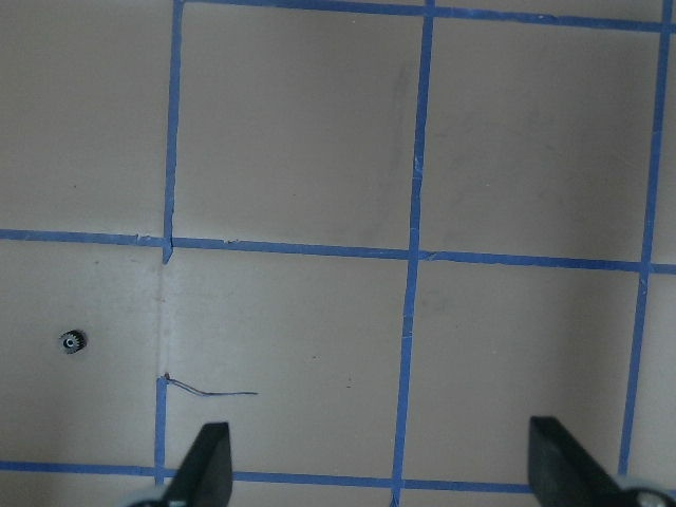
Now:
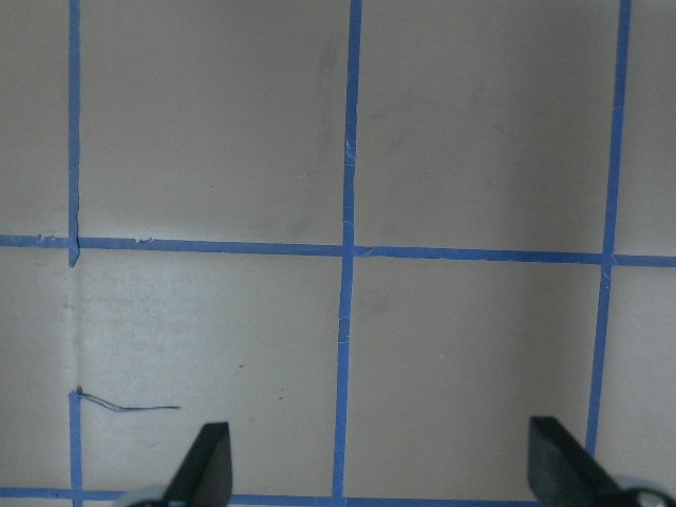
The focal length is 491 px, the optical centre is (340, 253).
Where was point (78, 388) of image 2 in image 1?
[166, 374]
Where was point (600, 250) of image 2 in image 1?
[638, 259]
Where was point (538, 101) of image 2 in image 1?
[586, 125]
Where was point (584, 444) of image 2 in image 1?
[619, 437]
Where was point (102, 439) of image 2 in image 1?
[185, 422]
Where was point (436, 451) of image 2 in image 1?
[487, 438]
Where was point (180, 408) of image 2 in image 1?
[257, 394]
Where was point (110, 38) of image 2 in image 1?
[208, 61]
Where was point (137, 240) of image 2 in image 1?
[225, 241]
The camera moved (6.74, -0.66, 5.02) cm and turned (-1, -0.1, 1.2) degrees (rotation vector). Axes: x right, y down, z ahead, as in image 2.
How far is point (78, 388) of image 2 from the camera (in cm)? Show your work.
Same point in image 1: (166, 374)
Lens distortion: small
Corrected for the turn = (166, 374) rotated by (1, 0.1, -1.2) degrees = (170, 368)
Disparity in x = 170 − 78 = 92 px
Pixels from centre = 170 − 340 = -170 px
Depth = (focal length × move right − pixels from centre × move ahead) / disparity = (491 × 6.74 − (-170) × 5.02) / 92 = (3309.34 − (-853.4)) / 92 = 4162.74 / 92 = 45.2 cm
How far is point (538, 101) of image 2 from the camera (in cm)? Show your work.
Same point in image 1: (586, 125)
Lens distortion: small
Corrected for the turn = (586, 125) rotated by (1, 0.1, -1.2) degrees = (585, 111)
Disparity in x = 585 − 538 = 47 px
Pixels from centre = 585 − 340 = 245 px
Depth = (focal length × move right − pixels from centre × move ahead) / disparity = (491 × 6.74 − 245 × 5.02) / 47 = (3309.34 − 1229.9) / 47 = 2079.44 / 47 = 44.2 cm
